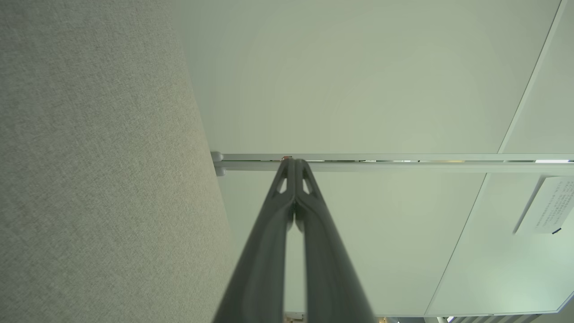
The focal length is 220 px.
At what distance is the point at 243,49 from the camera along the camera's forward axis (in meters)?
0.657

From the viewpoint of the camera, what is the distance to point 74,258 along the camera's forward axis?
165 mm

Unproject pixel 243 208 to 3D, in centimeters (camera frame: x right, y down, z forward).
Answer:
(-18.7, 23.6, 95.0)

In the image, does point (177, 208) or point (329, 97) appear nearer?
point (177, 208)

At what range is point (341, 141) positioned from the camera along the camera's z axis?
777 mm

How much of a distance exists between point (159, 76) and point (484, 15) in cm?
81.0

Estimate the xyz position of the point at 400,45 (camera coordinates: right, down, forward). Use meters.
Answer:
(0.328, -0.314, 0.621)

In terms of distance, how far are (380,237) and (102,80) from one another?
107.2 centimetres

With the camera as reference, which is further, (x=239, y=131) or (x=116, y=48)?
(x=239, y=131)

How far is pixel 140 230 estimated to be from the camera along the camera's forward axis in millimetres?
236

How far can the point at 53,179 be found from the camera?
0.495 ft

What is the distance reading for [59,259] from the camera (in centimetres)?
15.4

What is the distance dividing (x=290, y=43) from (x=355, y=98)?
0.265 meters

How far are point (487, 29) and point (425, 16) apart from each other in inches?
7.31

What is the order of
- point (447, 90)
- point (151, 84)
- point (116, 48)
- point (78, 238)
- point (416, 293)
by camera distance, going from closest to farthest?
point (78, 238), point (116, 48), point (151, 84), point (447, 90), point (416, 293)

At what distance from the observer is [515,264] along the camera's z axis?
3.332ft

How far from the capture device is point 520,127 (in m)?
0.710

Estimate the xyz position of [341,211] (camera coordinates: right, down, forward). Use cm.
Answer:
(23.2, 23.7, 92.0)

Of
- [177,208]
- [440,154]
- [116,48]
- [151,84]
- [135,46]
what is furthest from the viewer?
[440,154]

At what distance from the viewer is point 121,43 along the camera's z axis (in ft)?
0.693

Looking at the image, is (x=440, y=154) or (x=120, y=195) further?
(x=440, y=154)

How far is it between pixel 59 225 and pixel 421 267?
4.324ft

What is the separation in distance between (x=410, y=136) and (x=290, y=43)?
50.6cm
